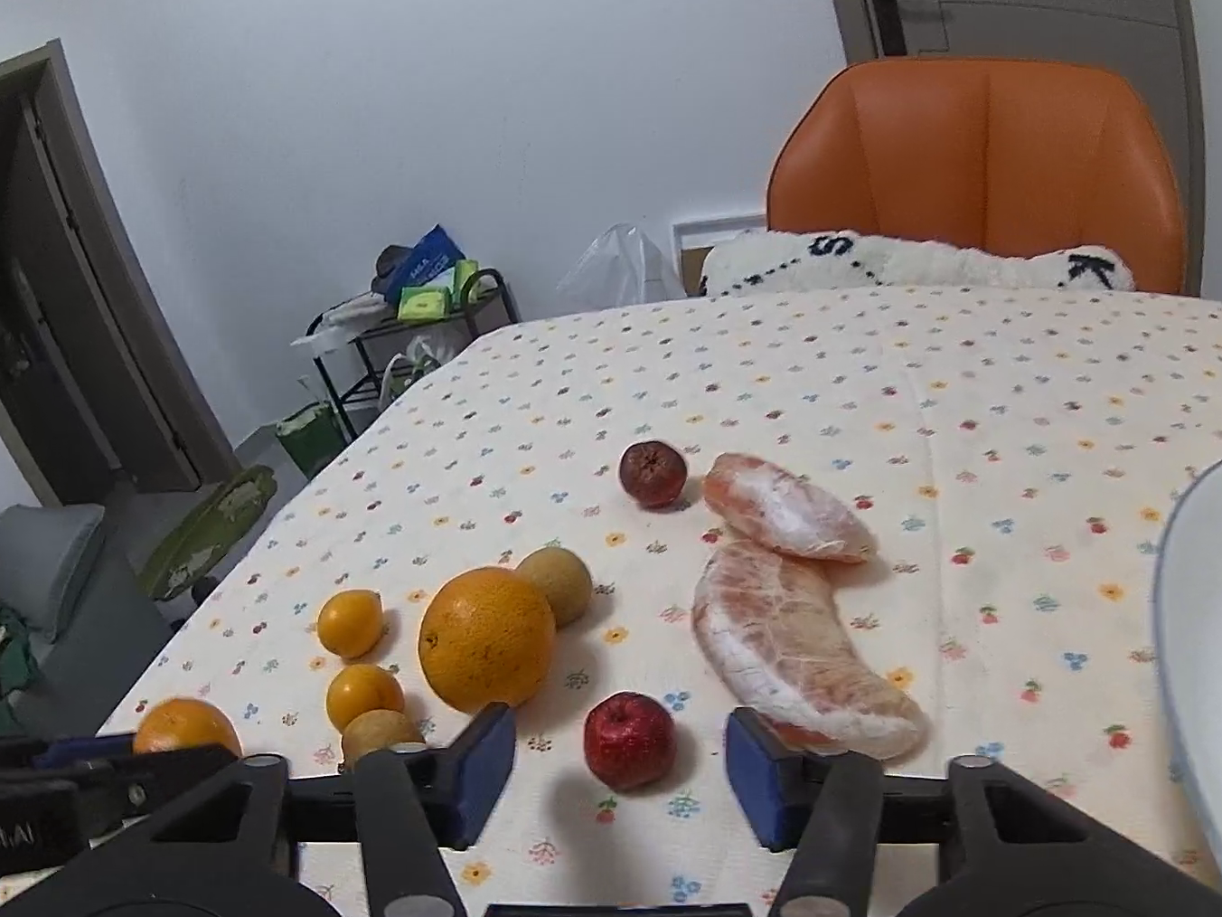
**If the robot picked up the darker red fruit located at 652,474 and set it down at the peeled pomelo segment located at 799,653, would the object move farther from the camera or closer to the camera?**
Closer

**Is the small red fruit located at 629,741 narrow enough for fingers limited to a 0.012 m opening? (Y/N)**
N

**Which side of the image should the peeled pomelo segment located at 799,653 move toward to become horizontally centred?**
Left

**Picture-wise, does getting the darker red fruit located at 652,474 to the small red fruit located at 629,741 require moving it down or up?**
Down

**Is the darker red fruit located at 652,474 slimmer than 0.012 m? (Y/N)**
N

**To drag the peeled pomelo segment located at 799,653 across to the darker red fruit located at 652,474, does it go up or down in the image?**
Up

